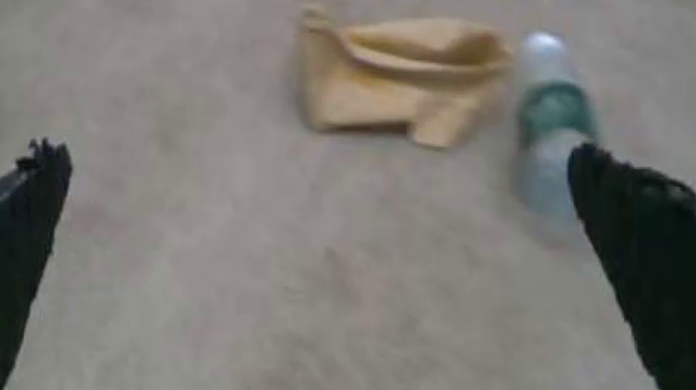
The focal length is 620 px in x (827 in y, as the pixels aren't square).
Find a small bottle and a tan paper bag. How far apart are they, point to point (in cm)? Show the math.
Small bottle: pixel (555, 105), depth ≈ 47.9 cm
Tan paper bag: pixel (423, 76), depth ≈ 53.4 cm
Gap across the image ≈ 9.2 cm
Depth gap = 53.4 - 47.9 = 5.5 cm
Distance = √(gap across the image² + depth gap²) = √(9.2² + 5.5²) = 10.7 cm
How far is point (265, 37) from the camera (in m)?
0.633
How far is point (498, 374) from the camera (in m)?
0.404
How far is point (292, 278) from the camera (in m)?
0.443
